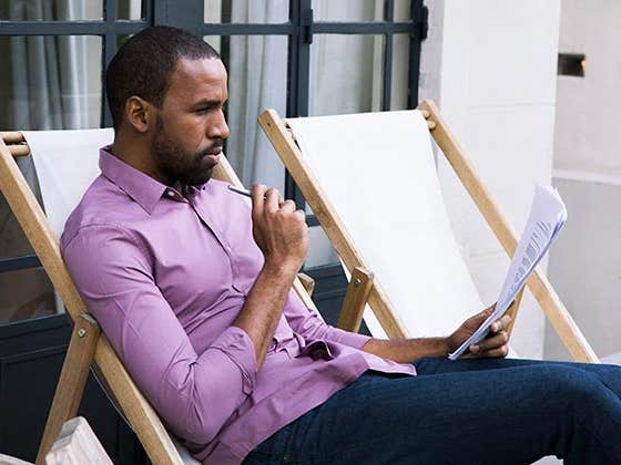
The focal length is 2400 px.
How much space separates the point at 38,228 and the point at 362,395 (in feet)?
2.56

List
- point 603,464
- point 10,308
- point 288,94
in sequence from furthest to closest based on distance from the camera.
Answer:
point 288,94, point 10,308, point 603,464

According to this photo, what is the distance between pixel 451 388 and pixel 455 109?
3805 mm

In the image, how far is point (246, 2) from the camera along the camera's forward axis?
718 cm

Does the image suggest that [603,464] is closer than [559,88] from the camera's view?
Yes

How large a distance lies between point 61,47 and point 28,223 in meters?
1.40

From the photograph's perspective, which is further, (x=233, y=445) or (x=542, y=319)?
(x=542, y=319)

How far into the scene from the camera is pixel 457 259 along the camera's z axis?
6789mm

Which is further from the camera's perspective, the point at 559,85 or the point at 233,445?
the point at 559,85

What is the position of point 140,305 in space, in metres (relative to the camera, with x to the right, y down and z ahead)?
(-0.31, 0.13, 4.41)

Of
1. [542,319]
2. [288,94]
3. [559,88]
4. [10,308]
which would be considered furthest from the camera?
[559,88]

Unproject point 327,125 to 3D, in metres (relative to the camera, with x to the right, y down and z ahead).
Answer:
(0.05, -0.29, 6.48)

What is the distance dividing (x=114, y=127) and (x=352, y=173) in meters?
1.65

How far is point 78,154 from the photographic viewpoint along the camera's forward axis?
17.9 ft

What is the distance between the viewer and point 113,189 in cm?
481

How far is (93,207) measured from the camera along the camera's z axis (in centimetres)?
471

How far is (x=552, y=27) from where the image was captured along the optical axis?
880 centimetres

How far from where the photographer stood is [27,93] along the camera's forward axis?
613cm

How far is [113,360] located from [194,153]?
1.62ft

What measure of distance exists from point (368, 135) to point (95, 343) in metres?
2.16

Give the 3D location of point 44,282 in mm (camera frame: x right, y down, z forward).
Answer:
(-699, 133, 6330)

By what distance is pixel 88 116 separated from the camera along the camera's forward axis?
21.2 ft

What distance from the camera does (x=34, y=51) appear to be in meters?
6.13
